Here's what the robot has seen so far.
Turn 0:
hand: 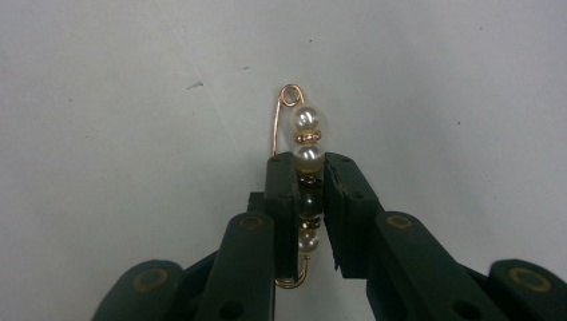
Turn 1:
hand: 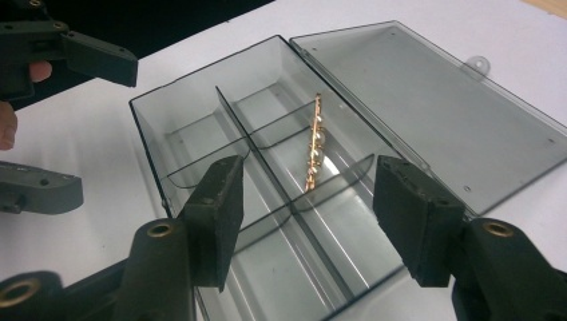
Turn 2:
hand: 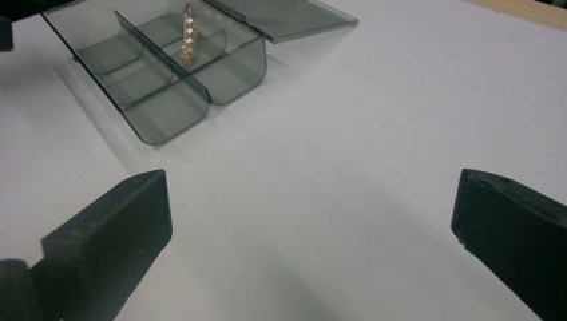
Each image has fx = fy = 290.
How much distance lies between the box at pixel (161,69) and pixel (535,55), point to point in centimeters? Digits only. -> 34.8
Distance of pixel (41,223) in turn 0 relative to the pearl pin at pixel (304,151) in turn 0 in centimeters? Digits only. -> 9.8
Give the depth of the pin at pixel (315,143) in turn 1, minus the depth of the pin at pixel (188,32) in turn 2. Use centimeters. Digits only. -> -9.7
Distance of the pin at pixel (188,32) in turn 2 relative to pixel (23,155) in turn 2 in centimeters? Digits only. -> 18.1
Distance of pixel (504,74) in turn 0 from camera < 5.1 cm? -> no
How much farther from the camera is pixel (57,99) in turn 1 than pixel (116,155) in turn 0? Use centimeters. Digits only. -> 18.0
